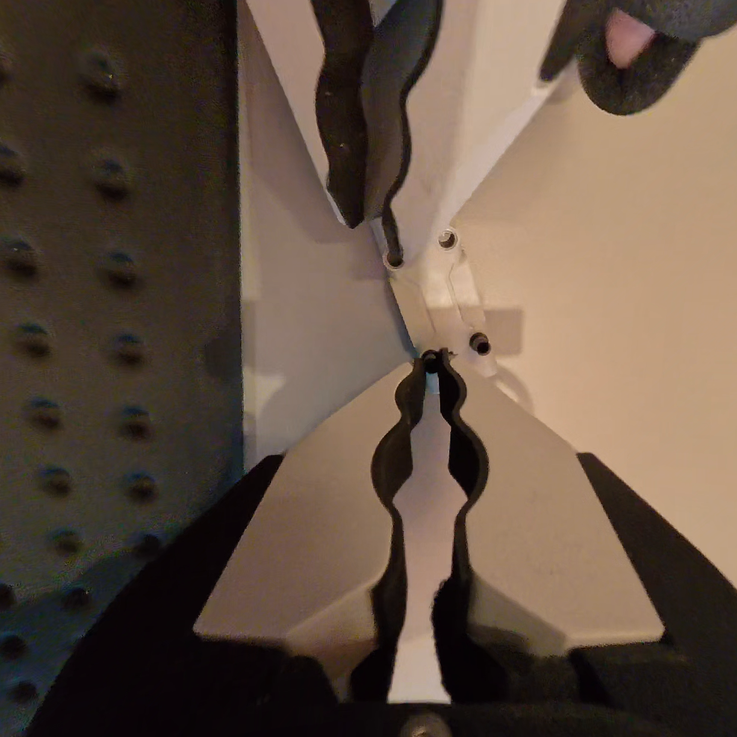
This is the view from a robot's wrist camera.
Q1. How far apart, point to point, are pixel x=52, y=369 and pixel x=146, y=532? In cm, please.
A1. 5.6 centimeters

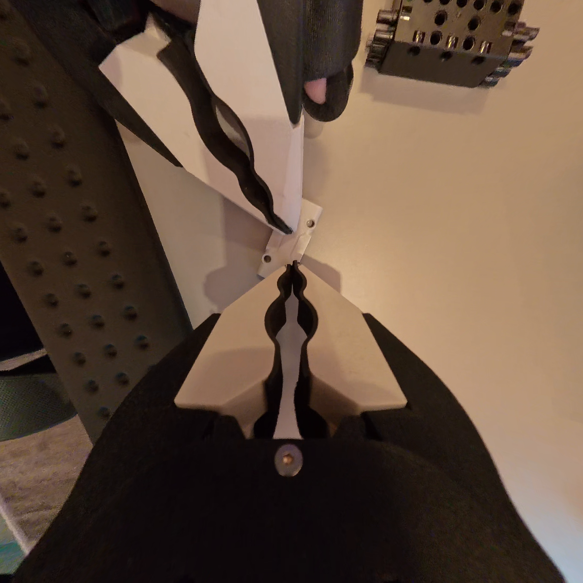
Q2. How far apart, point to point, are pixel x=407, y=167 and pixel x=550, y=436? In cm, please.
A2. 22.4 centimeters

